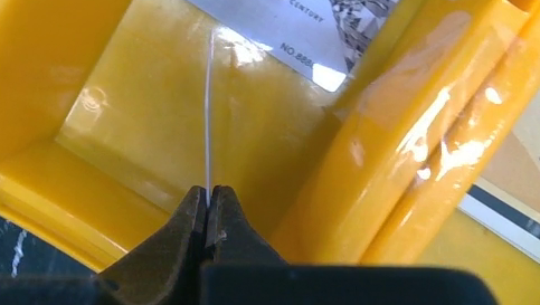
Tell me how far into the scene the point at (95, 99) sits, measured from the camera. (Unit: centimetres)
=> About 19.0 centimetres
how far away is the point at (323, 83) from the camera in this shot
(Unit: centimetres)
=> About 18.6 centimetres
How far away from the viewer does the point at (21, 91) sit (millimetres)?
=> About 150 millimetres
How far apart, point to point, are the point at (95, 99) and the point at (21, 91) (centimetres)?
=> About 4.2 centimetres
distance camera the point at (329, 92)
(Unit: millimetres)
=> About 187 millimetres
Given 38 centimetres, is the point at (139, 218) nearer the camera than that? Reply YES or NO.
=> YES
